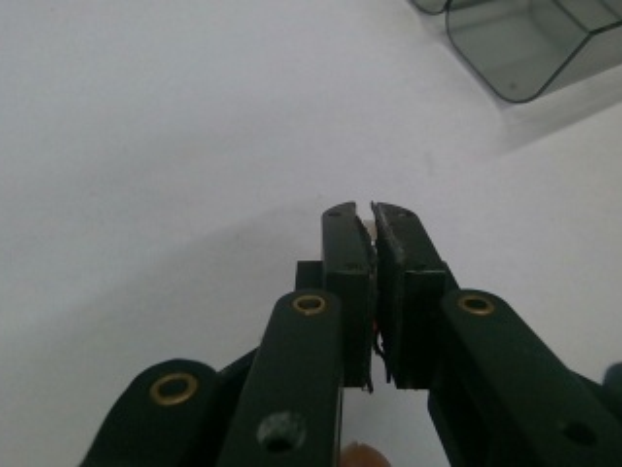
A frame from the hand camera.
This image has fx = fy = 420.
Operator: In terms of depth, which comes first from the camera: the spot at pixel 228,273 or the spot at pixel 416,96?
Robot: the spot at pixel 228,273
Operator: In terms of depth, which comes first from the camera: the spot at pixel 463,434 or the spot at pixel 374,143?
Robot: the spot at pixel 463,434
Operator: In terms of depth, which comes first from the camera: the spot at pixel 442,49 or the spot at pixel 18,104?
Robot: the spot at pixel 18,104
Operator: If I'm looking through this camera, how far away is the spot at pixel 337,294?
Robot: 8.2 centimeters
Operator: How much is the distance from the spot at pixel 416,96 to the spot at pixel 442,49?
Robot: 3.6 centimeters
